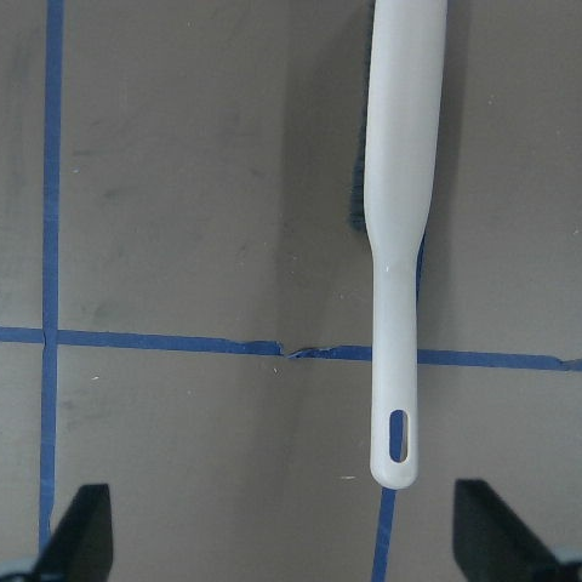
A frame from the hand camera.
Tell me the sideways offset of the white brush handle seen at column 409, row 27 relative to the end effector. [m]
right by 0.078

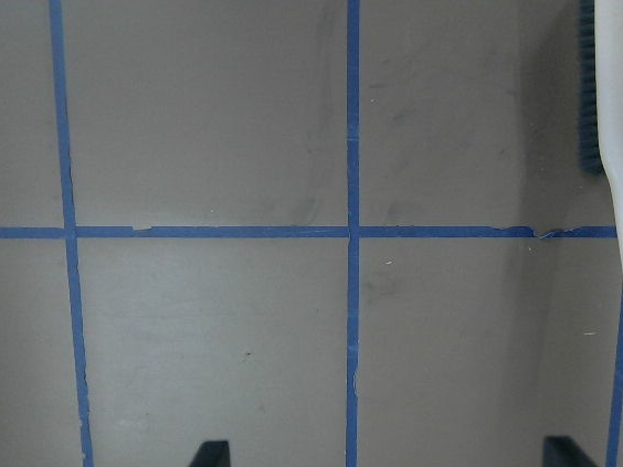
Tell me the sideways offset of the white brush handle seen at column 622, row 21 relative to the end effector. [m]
right by 0.183

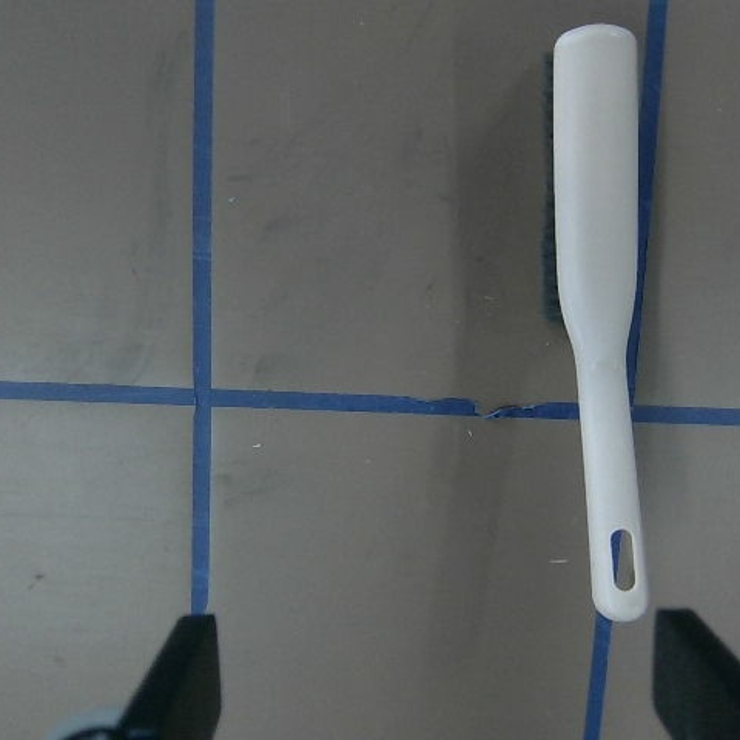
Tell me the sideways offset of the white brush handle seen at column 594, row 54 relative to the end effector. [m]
right by 0.086

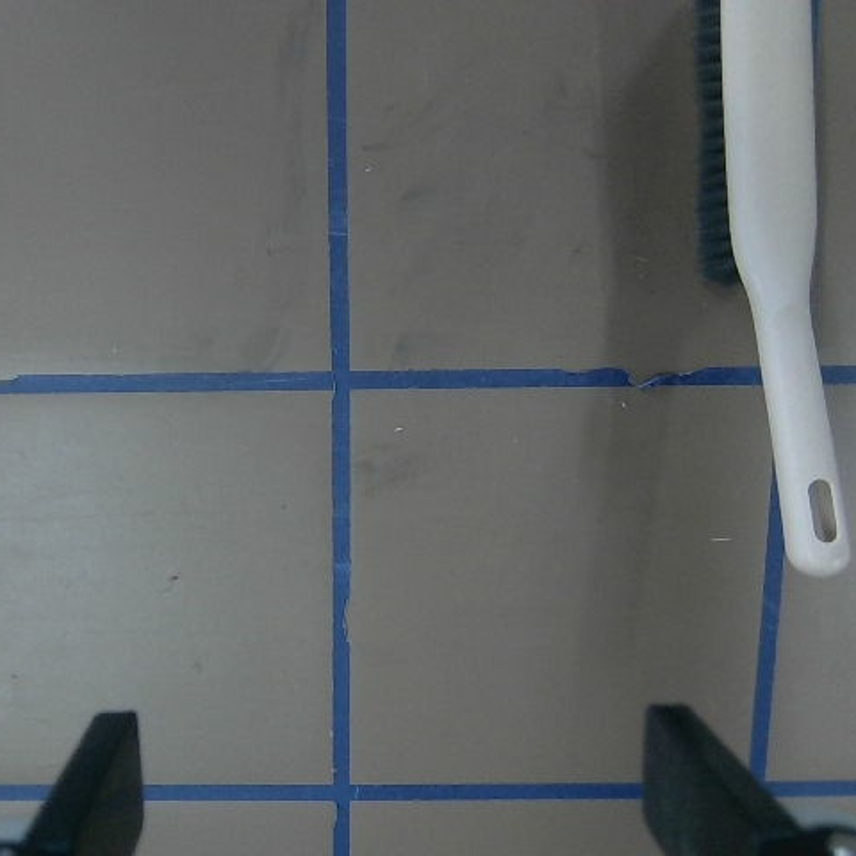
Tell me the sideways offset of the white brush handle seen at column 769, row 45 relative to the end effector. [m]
right by 0.184

